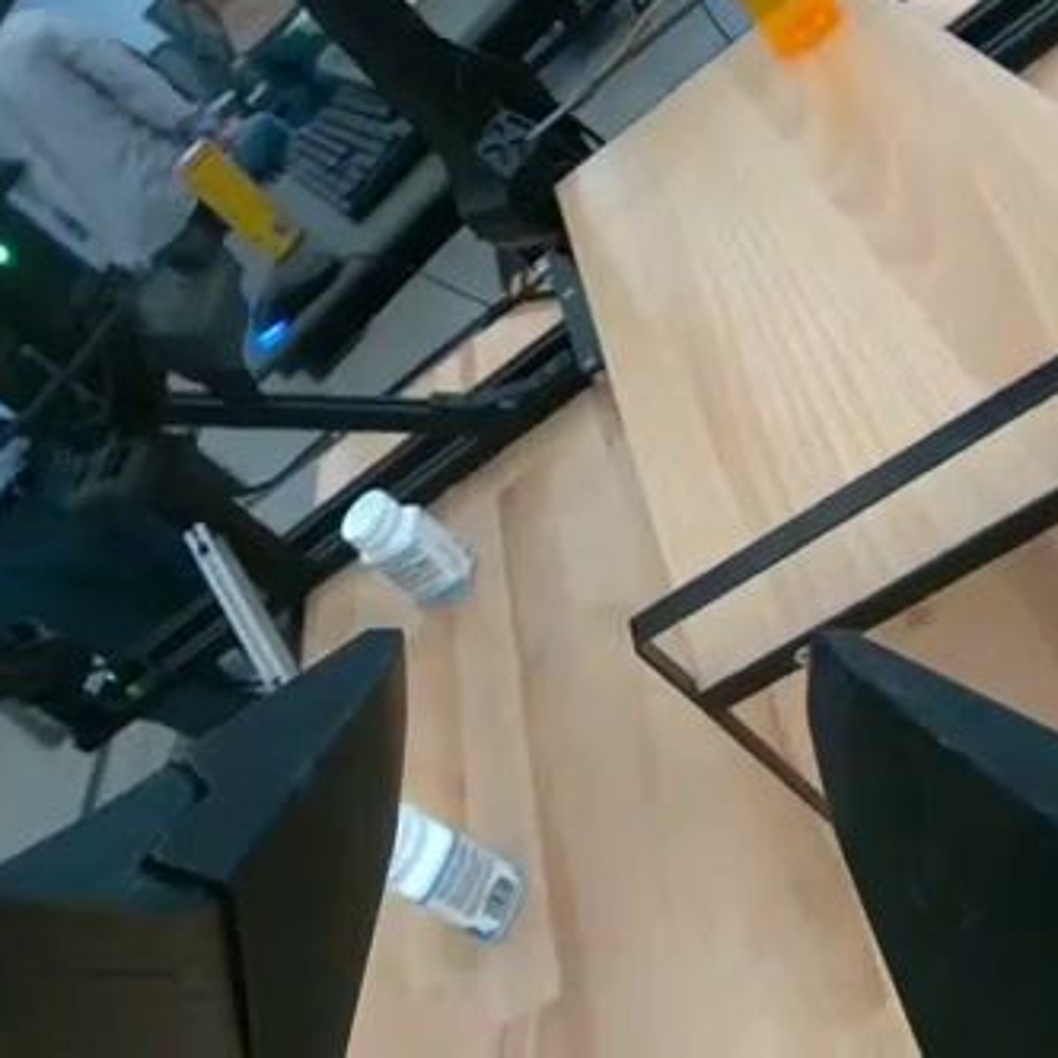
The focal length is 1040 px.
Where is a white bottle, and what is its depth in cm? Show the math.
Pixel: (412, 549)
Endpoints: (350, 507), (466, 591)
Size in the image = √((466 − 350)² + (591 − 507)²) = 143 px
True size ≈ 9.7 cm
Distance from the camera = focal length × true size ÷ size in the image = 1040 × 9.7 ÷ 143 = 70.5 cm
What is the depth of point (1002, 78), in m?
0.397
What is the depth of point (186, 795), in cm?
6.9
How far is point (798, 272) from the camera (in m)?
0.408
